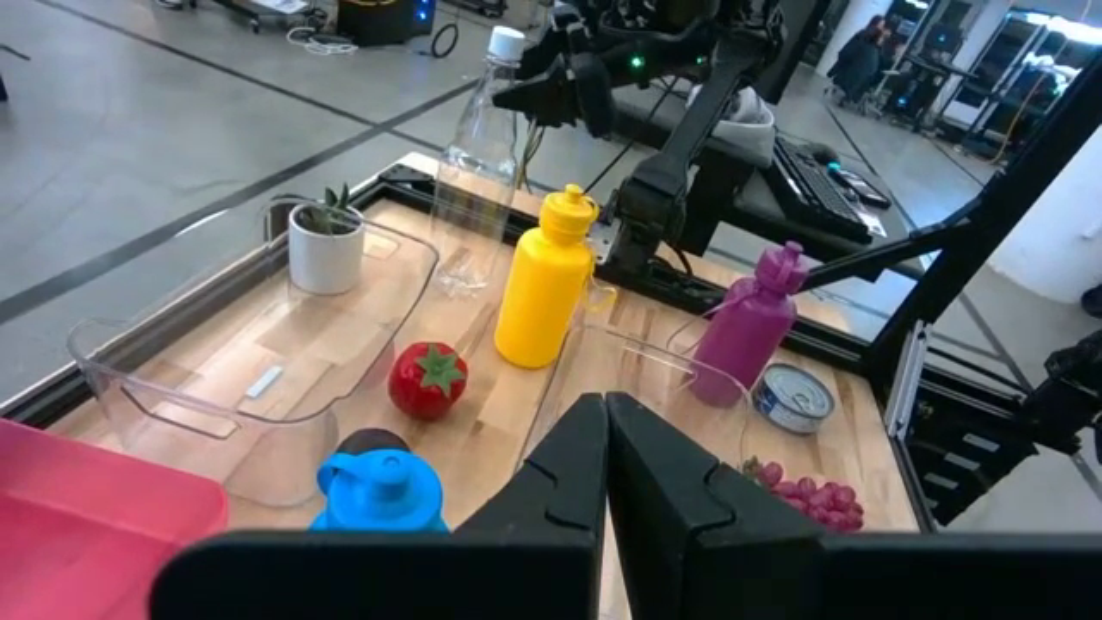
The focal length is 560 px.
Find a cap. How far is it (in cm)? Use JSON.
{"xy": [569, 214], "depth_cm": 50.1}
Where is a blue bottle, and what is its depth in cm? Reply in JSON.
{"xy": [381, 483], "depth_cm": 22.1}
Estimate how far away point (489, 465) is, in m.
0.479
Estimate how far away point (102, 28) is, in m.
3.210
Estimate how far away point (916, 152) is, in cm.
465.1
